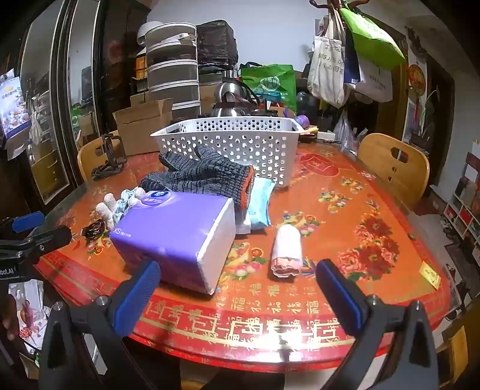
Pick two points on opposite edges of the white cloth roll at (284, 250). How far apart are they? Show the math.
Actual size ≈ 3.5 cm
Endpoints: (272, 249), (302, 253)
Size in the image = √((302 - 272)² + (253 - 249)²) = 30 px
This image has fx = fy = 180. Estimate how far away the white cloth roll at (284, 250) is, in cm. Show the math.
Depth = focal length × actual size / size in the image = 180 × 3.5 / 30 = 21.0 cm
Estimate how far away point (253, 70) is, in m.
1.018
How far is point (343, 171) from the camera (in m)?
0.452
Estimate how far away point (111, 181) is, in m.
0.454
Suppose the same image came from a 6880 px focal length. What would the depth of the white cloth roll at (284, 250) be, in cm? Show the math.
Depth = focal length × actual size / size in the image = 6880 × 3.5 / 30 = 802.7 cm
